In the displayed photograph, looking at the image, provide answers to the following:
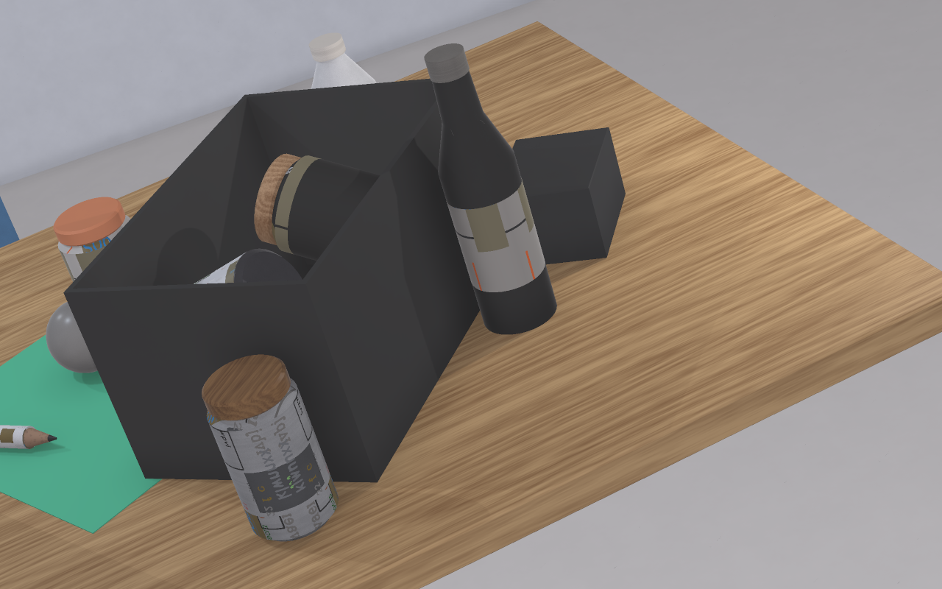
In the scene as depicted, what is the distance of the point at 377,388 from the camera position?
1.314 meters

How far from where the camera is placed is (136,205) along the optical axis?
182.7 centimetres

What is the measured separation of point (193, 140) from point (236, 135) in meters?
2.615

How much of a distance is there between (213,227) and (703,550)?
1168 mm

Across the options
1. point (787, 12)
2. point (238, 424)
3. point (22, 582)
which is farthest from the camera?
point (787, 12)

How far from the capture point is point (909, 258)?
1378 millimetres

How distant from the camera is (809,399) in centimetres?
267.3

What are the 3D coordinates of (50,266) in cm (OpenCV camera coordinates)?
(-40.4, -2.7, 176.0)

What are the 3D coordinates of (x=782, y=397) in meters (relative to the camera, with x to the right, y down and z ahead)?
(0.221, 0.073, 1.301)

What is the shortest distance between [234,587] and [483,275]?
318 millimetres

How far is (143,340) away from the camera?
4.300 ft

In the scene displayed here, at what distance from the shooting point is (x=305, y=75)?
4.216 m

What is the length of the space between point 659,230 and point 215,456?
0.416 m

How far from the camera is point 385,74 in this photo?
412.4cm

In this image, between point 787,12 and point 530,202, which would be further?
point 787,12

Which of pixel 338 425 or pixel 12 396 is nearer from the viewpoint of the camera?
pixel 338 425

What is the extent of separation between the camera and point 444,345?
1.415 meters
